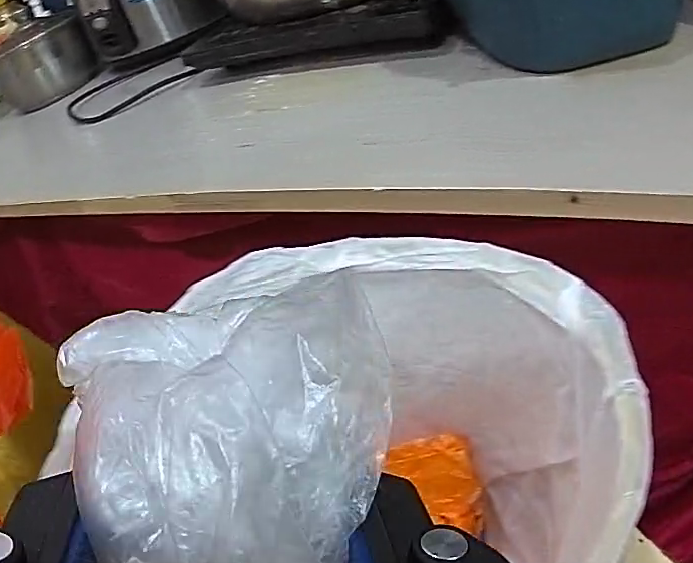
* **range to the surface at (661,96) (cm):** 35
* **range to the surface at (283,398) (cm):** 9
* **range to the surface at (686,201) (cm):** 28
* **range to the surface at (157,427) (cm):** 9
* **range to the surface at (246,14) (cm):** 58
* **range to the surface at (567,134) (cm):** 35
